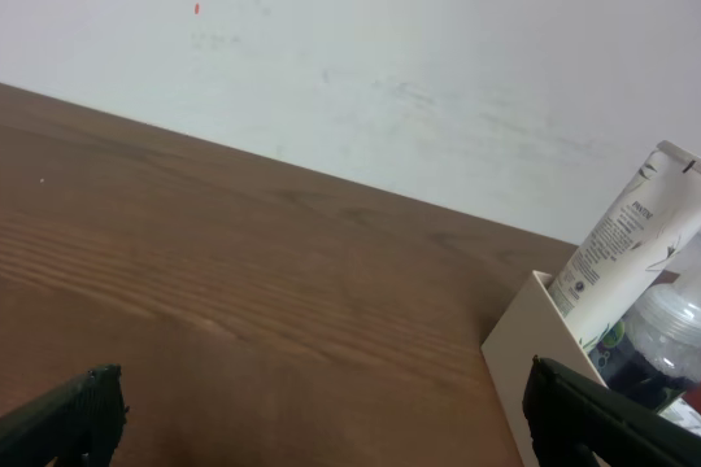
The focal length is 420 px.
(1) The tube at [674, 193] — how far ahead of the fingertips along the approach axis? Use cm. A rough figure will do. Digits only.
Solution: 18
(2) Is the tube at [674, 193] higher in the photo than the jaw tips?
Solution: yes
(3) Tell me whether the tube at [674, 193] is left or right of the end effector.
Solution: right
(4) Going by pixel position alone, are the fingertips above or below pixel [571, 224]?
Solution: below
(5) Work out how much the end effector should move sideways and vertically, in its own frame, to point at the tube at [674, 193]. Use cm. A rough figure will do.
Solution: 23 right, 2 down
